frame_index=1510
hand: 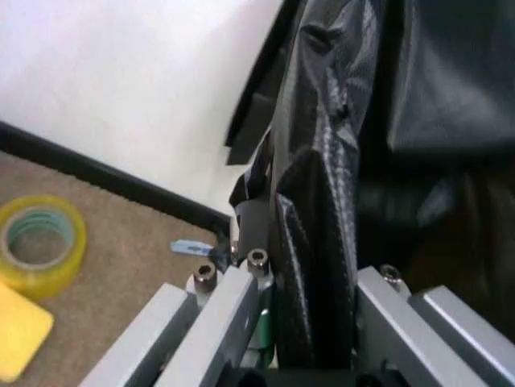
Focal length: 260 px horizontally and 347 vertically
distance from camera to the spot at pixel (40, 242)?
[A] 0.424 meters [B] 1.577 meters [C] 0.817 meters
[A] 0.424 meters

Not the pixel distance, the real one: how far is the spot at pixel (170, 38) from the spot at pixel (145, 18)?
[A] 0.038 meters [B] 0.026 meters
[A] 0.038 meters

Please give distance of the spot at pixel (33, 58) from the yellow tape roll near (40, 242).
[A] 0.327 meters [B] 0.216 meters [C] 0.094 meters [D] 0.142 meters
[B] 0.216 meters

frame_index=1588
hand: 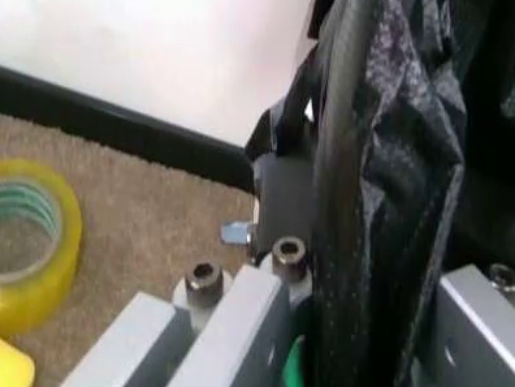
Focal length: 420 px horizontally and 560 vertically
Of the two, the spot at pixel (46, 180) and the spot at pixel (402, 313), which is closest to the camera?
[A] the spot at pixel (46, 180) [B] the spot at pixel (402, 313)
[B] the spot at pixel (402, 313)

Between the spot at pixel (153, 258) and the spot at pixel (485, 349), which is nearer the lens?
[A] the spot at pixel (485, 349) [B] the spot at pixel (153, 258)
[A] the spot at pixel (485, 349)

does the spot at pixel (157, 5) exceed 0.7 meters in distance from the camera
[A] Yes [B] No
[B] No

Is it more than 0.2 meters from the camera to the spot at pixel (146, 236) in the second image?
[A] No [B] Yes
[B] Yes

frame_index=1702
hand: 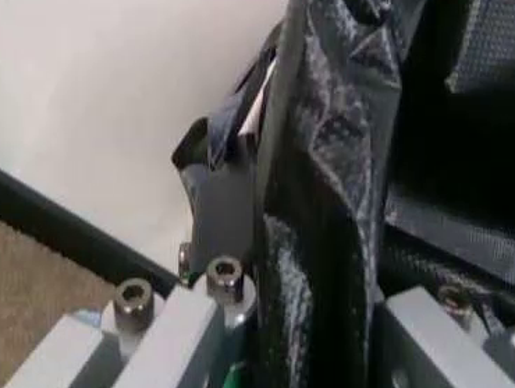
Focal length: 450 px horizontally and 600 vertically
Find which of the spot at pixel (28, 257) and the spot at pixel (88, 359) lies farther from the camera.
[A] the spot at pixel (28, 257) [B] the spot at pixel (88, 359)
[A] the spot at pixel (28, 257)

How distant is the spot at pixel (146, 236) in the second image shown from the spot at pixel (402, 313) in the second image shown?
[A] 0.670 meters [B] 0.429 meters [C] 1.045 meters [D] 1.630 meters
[B] 0.429 meters

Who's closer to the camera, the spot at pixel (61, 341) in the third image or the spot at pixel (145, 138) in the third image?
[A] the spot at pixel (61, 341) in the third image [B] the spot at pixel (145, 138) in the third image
[A] the spot at pixel (61, 341) in the third image

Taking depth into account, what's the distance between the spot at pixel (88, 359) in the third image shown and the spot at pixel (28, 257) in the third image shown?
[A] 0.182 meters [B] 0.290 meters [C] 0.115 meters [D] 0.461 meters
[D] 0.461 meters

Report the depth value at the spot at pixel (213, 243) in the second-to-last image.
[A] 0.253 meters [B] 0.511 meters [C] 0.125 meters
[B] 0.511 meters

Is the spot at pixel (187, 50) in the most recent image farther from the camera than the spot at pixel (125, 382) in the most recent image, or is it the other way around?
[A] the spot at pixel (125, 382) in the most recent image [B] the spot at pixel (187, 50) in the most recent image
[B] the spot at pixel (187, 50) in the most recent image

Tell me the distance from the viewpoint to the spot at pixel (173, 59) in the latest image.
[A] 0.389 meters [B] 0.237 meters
[A] 0.389 meters

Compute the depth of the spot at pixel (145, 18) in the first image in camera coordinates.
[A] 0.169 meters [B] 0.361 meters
[B] 0.361 meters

